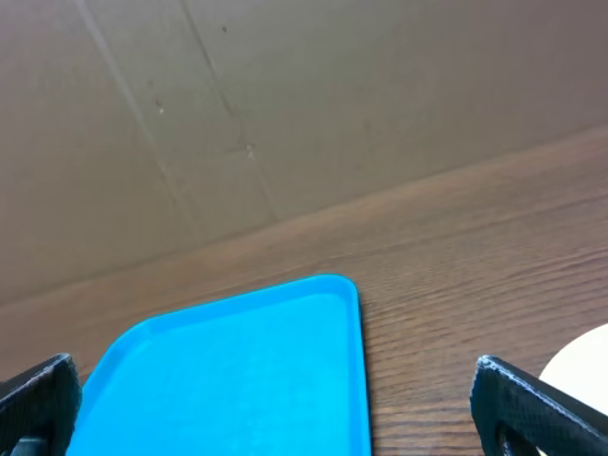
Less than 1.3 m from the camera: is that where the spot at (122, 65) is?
yes
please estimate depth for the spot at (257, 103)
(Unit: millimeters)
576 mm
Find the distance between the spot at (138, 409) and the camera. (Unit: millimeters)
376 mm
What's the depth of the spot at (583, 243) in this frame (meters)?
0.369 m
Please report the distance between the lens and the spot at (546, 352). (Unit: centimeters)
28.8 cm
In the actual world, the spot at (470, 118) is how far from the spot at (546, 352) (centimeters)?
35.8 cm
